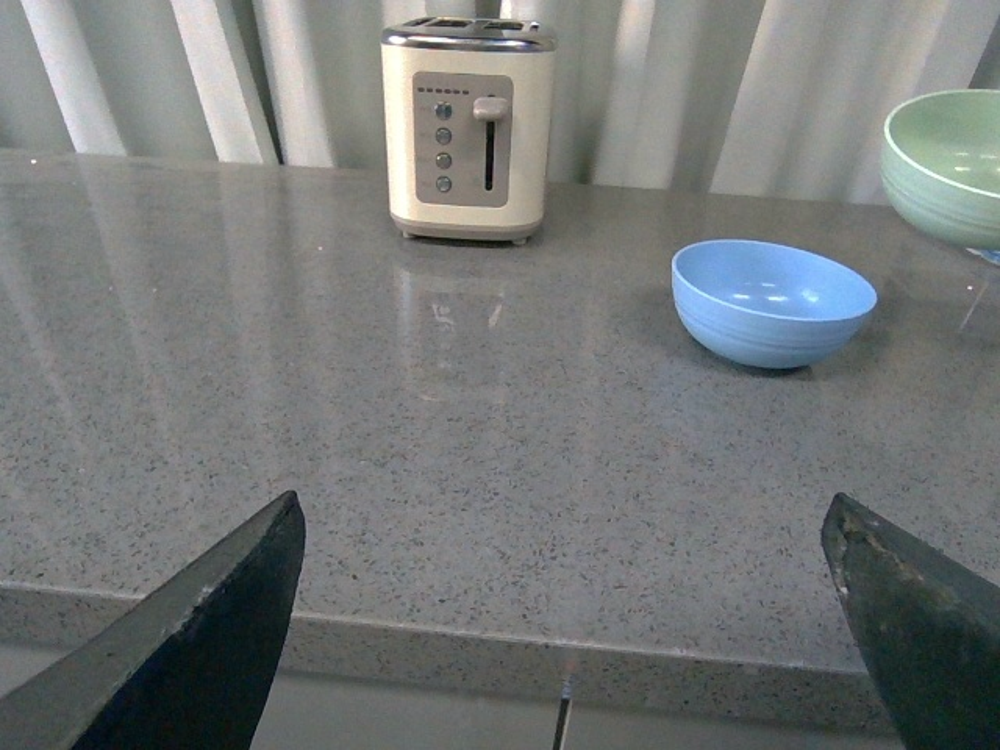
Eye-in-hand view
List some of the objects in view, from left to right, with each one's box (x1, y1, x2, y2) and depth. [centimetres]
cream toaster: [381, 17, 556, 242], 51.5 cm
light blue bowl: [672, 239, 877, 369], 47.9 cm
light green bowl: [881, 89, 1000, 252], 46.1 cm

